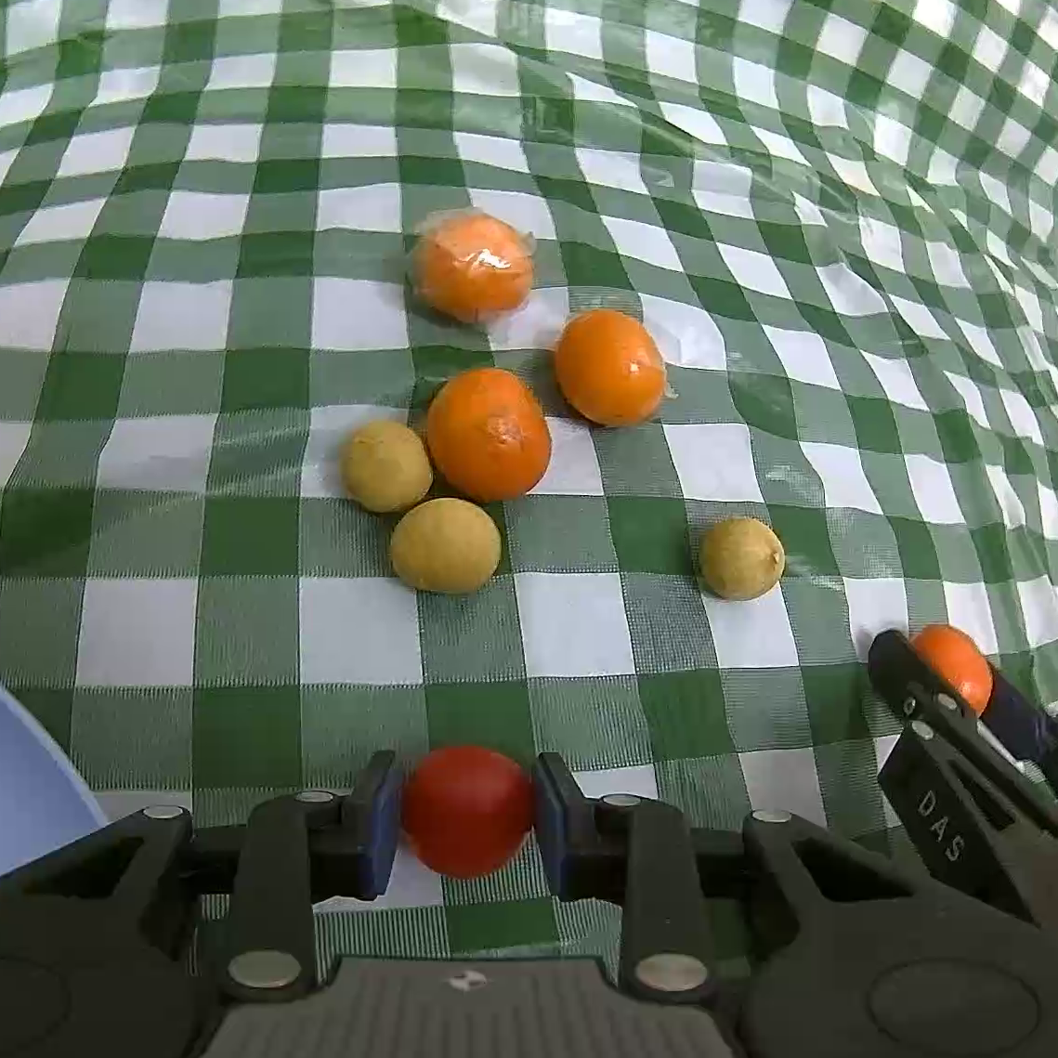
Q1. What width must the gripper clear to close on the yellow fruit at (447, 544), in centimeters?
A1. 2.9

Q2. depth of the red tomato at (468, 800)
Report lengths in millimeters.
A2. 136

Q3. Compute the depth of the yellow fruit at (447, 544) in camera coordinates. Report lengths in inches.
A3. 7.0

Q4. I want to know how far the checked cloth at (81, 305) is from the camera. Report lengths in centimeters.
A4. 19.2

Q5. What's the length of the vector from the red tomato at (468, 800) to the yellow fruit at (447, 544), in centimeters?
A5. 7.0

